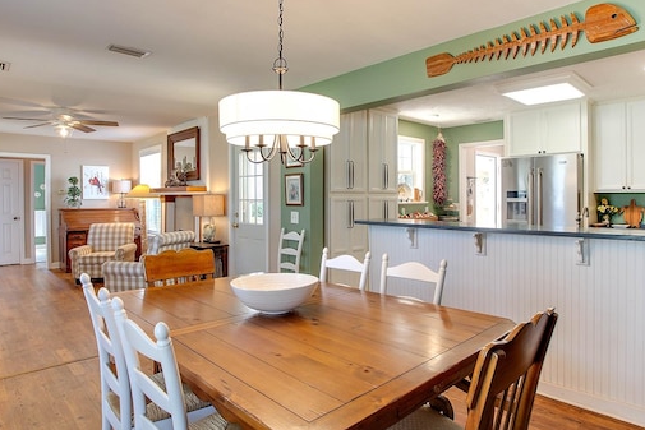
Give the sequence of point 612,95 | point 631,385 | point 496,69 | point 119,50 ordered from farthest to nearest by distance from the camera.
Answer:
point 612,95 → point 119,50 → point 496,69 → point 631,385

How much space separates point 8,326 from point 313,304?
3.91 metres

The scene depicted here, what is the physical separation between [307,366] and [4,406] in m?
2.47

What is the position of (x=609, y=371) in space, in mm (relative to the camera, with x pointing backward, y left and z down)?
(-2415, -1693, 924)

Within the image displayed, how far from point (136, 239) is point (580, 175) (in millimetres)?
7082

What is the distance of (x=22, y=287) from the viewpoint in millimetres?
6387

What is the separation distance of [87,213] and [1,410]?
584 centimetres

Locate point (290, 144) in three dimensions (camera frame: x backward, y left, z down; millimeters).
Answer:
(-2391, 175, -396)

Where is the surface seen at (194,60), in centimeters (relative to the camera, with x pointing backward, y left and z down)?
(-366, 108, -132)

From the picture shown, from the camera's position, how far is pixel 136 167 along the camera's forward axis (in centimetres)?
903

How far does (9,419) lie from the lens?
261 centimetres

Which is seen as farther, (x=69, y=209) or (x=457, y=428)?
(x=69, y=209)

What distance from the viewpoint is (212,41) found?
320cm

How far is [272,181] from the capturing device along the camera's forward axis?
5.07m

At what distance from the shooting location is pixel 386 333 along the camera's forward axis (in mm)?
1662

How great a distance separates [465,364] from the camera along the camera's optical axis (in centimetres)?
139

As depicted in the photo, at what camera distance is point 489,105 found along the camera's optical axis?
496 centimetres

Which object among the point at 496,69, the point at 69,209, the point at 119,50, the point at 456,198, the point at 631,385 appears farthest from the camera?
the point at 69,209

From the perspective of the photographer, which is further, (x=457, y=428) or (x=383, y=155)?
(x=383, y=155)

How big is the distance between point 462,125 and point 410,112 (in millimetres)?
1234

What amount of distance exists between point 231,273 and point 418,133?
3.39 m

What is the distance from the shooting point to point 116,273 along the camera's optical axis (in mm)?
4963
